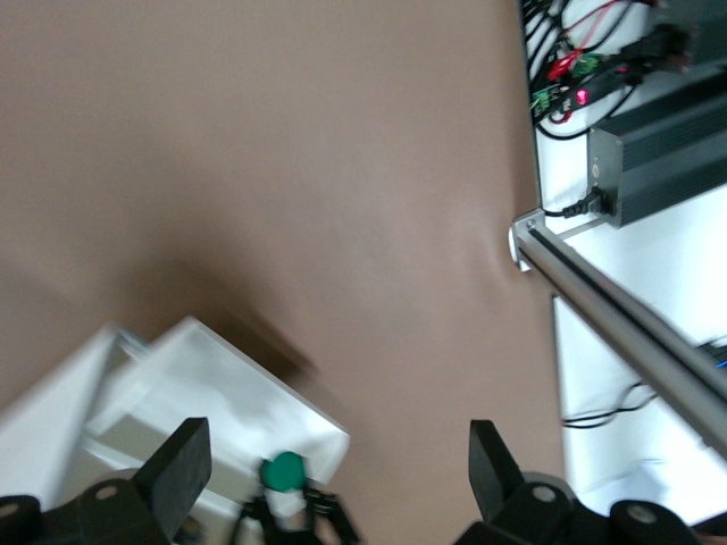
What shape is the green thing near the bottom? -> Roughly round
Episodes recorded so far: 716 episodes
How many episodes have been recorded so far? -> So far, 716 episodes have been recorded.
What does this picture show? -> A robot's-eye view of a brown surface with dark gripper parts and a white box-like object along the bottom, and a metal rail, cables and electronics on the right.
Please give distance of the spot at (41, 489) from the metal rail at (613, 329). I need it in cm. A rough figure will do. Leave out the unit. -> 48
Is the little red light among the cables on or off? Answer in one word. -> On
Find the distance between the spot at (182, 94) and the camera. I need it in cm. A rough figure will do. Leave out the unit. -> 40
Depth check: which is nearer the camera, the spot at (642, 190) or the metal rail at (613, 329)? -> metal rail at (613, 329)
